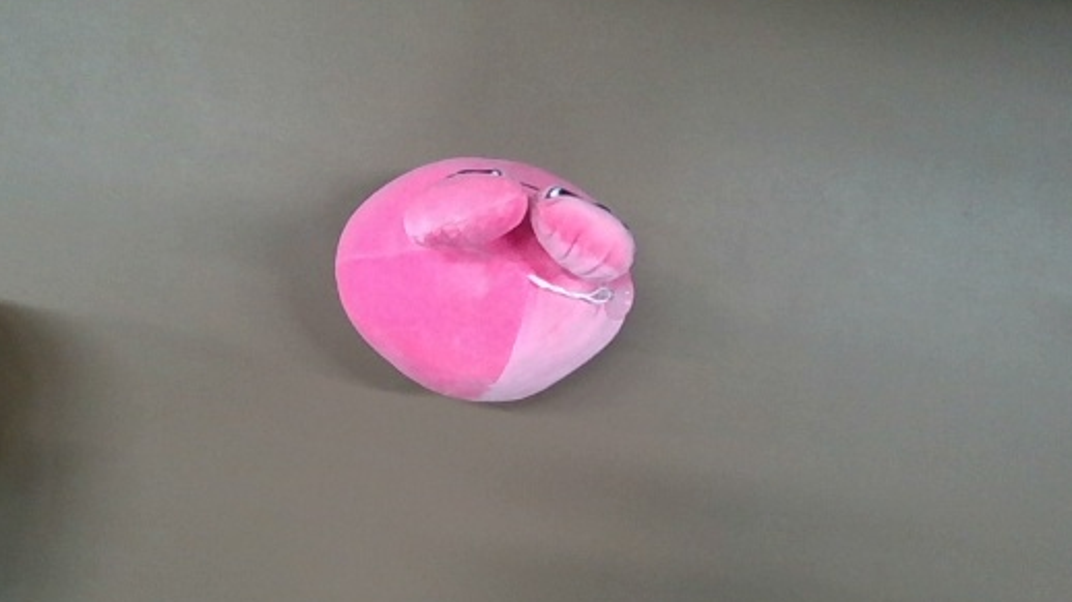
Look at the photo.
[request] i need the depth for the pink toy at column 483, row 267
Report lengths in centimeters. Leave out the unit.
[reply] 42.9
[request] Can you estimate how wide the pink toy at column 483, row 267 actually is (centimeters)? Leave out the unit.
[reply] 16.6
